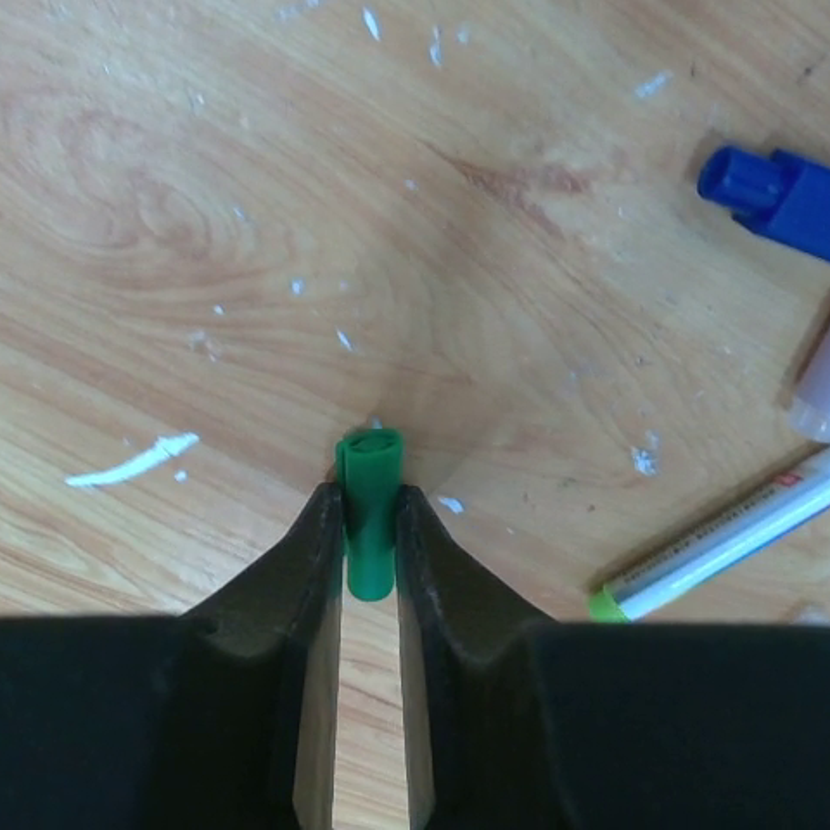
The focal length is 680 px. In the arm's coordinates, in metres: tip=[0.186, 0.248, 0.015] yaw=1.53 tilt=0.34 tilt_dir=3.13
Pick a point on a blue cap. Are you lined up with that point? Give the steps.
Blue cap: pixel (791, 199)
Where the gripper would land: (348, 492)
Error right in the picture ≈ 0.072 m
Error up in the picture ≈ 0.068 m
Picture right, in the arm's axes = (cos(yaw), sin(yaw)) = (cos(1.53), sin(1.53)) = (0.041, 0.999)
Picture up, in the arm's axes = (-sin(yaw), cos(yaw)) = (-0.999, 0.041)
Move = error right × picture right + error up × picture up = 0.072 × (0.041, 0.999) + 0.068 × (-0.999, 0.041) = (-0.065, 0.075) m
New position = tip + move = (0.186, 0.248) + (-0.065, 0.075) = (0.121, 0.323) m
Length of the move = √((-0.065)² + 0.075²) = 0.099 m
Lined up (within 0.02 m)? 0.099 ≥ 0.02, so no
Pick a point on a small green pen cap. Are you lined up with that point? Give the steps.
Small green pen cap: pixel (369, 457)
Where the gripper would land: (348, 492)
Error right in the picture ≈ 0.005 m
Error up in the picture ≈ 0.016 m
Picture right, in the arm's axes = (cos(yaw), sin(yaw)) = (cos(1.53), sin(1.53)) = (0.041, 0.999)
Picture up, in the arm's axes = (-sin(yaw), cos(yaw)) = (-0.999, 0.041)
Move = error right × picture right + error up × picture up = 0.005 × (0.041, 0.999) + 0.016 × (-0.999, 0.041) = (-0.016, 0.006) m
New position = tip + move = (0.186, 0.248) + (-0.016, 0.006) = (0.170, 0.254) m
Length of the move = √((-0.016)² + 0.006²) = 0.017 m
Lined up (within 0.02 m)? 0.017 < 0.02, so yes
